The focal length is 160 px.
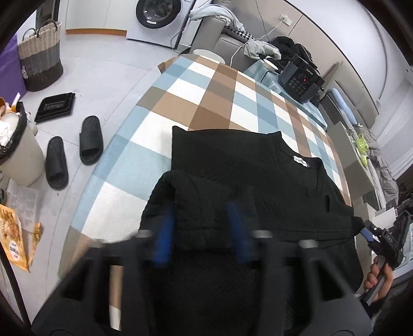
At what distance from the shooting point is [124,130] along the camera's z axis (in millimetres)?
196

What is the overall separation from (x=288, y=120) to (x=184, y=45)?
1.470 metres

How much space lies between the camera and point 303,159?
310 millimetres

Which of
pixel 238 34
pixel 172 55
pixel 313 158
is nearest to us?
pixel 313 158

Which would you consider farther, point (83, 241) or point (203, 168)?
point (203, 168)

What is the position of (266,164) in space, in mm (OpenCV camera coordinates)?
(101, 4, 238)

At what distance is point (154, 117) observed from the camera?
0.225m

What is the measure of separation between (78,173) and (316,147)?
0.904 meters

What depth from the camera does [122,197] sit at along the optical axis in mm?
155

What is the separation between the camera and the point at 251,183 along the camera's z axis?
20.4cm

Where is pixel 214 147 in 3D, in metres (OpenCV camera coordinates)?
(0.016, -0.019, 0.206)

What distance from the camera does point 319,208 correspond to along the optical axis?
239 mm

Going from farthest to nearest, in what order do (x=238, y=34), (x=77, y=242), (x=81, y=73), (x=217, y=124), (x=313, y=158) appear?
(x=238, y=34)
(x=81, y=73)
(x=313, y=158)
(x=217, y=124)
(x=77, y=242)

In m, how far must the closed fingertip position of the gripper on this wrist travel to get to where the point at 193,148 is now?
0.084

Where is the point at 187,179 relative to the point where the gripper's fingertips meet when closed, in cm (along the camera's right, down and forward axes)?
(-1.3, -2.0, 0.7)

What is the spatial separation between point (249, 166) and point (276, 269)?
6.77 inches

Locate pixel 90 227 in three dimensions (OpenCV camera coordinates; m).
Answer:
(-0.116, 0.067, 0.125)

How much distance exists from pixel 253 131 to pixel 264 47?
1268mm

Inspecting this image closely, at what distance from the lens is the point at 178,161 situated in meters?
0.189

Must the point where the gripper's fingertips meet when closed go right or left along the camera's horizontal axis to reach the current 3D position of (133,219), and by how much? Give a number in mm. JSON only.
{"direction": "left", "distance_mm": 72}

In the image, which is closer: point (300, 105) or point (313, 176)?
point (313, 176)

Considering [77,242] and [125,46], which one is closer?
[77,242]

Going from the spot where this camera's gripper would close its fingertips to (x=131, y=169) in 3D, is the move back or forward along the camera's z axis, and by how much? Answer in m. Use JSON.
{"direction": "forward", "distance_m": 0.044}

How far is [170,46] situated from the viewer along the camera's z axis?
52.99 inches

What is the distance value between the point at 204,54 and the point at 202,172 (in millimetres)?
1220

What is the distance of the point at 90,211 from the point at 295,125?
1.630ft

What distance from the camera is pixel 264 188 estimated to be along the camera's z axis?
21.1 centimetres
